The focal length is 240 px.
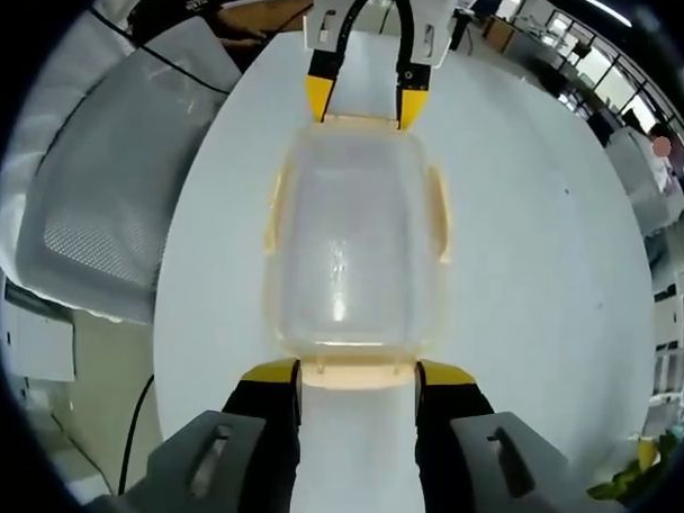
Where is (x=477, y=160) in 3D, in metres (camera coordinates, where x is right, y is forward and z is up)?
(0.184, 0.269, 0.133)

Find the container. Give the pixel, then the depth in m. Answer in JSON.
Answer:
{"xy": [354, 249], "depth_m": 0.205}

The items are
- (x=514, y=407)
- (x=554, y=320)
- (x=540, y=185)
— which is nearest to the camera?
(x=514, y=407)

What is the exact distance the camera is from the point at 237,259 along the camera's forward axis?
0.21 meters

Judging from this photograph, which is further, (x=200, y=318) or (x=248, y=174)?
(x=248, y=174)

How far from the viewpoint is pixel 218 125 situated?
267 mm

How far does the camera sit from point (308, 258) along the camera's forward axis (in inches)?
7.85

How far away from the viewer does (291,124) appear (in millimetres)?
268

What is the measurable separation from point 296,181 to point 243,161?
0.285ft

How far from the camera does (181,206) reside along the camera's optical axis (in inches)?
8.78

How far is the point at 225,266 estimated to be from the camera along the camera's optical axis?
0.671 ft

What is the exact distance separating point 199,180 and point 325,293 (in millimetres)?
200

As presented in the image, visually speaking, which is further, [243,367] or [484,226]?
[484,226]

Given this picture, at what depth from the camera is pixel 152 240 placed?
0.686 ft

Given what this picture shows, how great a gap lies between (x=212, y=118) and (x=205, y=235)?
226 mm

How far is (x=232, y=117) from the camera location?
273 mm

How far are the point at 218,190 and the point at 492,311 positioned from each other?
31.7 cm

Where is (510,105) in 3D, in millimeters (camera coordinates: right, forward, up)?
(371, 352, 343)
